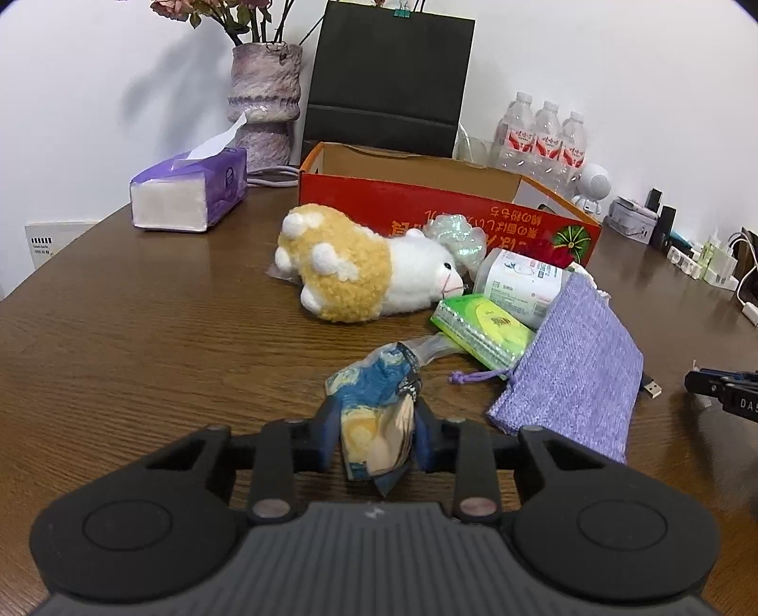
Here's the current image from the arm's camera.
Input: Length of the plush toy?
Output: 131 mm.
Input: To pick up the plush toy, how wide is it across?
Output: 59 mm.
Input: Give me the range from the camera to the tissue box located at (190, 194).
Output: 305 mm.
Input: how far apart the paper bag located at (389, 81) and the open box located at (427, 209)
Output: 332 mm.
